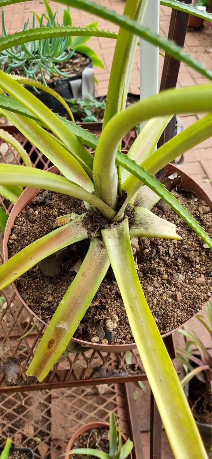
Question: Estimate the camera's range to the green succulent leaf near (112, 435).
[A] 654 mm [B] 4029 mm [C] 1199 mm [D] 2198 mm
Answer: A

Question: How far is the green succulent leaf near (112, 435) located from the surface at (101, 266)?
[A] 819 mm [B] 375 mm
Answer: B

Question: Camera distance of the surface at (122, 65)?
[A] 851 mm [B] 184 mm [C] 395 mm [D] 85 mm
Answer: C

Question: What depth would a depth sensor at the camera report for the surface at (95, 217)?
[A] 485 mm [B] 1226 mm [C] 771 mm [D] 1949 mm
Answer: A

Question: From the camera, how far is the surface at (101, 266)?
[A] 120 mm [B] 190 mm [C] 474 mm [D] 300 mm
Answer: C

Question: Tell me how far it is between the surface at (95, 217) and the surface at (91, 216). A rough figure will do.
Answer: 5 mm

